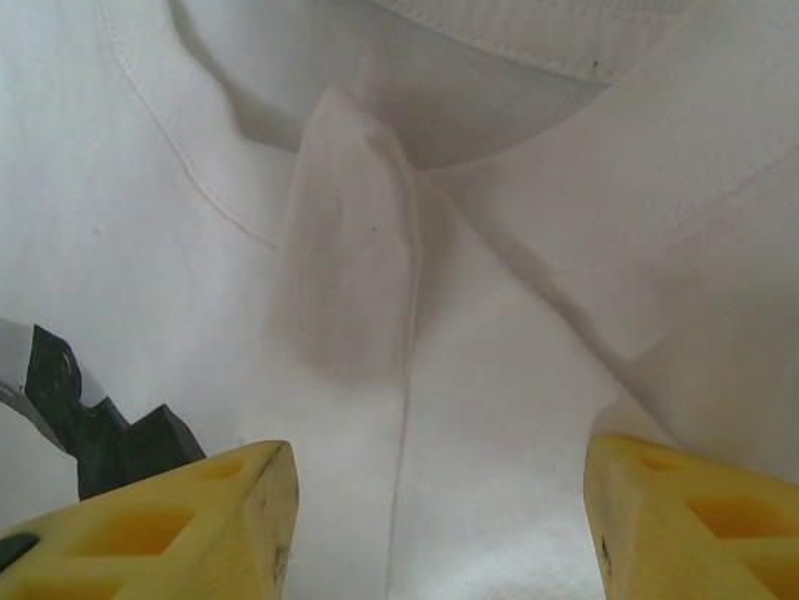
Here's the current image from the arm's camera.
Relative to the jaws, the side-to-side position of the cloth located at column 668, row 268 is 1.4 in to the right.
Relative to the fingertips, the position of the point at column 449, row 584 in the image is lower.
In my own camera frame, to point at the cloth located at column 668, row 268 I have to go up.
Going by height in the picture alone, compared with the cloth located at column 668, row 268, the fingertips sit lower.
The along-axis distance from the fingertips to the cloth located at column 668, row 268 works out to 0.4 in.
